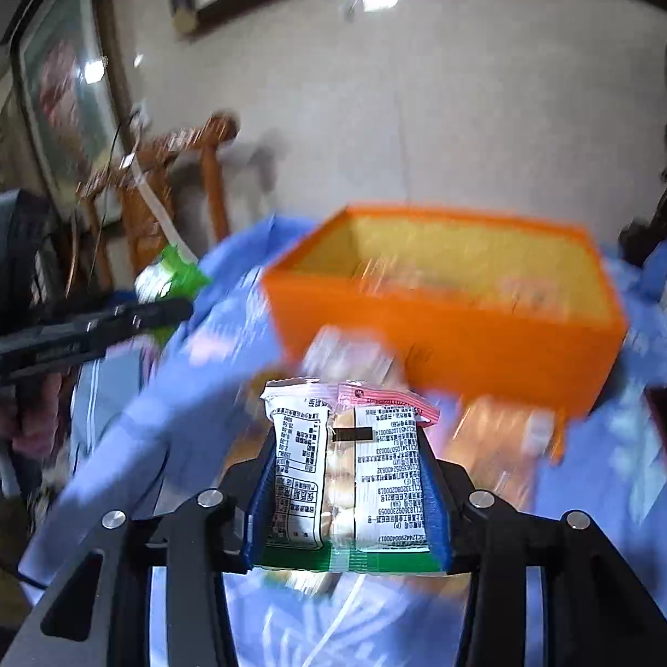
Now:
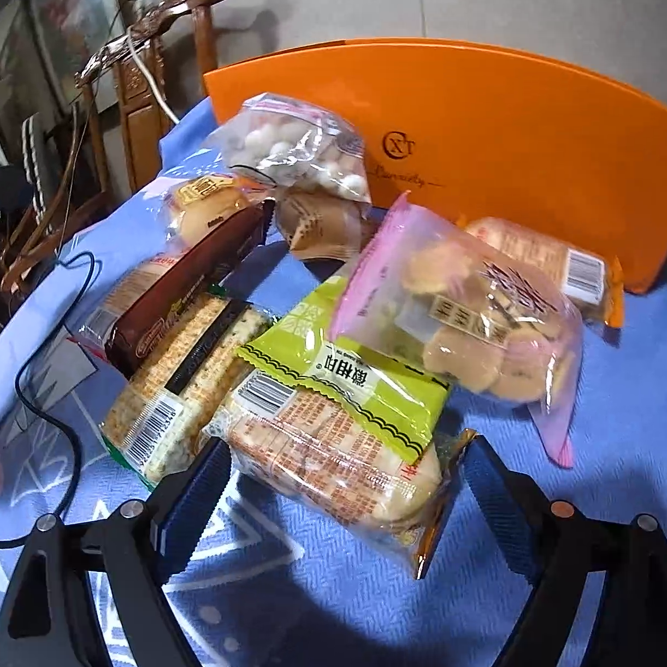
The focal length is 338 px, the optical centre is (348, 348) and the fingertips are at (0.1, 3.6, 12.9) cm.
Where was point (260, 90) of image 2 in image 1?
[321, 319]
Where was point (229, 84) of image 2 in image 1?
[287, 300]
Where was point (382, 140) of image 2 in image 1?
[412, 348]
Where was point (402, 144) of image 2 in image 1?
[426, 351]
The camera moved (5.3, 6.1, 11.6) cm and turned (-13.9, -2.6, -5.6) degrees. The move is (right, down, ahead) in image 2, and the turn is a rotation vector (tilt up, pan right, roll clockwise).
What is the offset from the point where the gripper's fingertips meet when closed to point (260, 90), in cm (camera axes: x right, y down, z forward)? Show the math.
In image 1: (321, 319)
Lens distortion: too large to triangulate
Depth ≈ 17.7 cm
Right of the camera ≈ -6.1 cm
Down from the camera ≈ -17.9 cm
From the fingertips = (right, down, depth) − fingertips = (-6.1, -17.9, 17.7) − (0.1, 3.6, 12.9) = (-6.2, -21.5, 4.8) cm
If I closed now, would that point be between the fingertips? no
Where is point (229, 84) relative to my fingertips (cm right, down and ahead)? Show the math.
In image 1: (287, 300)
Lens distortion: too large to triangulate
Depth ≈ 18.1 cm
Right of the camera ≈ -8.8 cm
Down from the camera ≈ -19.7 cm
From the fingertips = (right, down, depth) − fingertips = (-8.8, -19.7, 18.1) − (0.1, 3.6, 12.9) = (-8.9, -23.3, 5.2) cm
If I closed now, would that point be between the fingertips? no
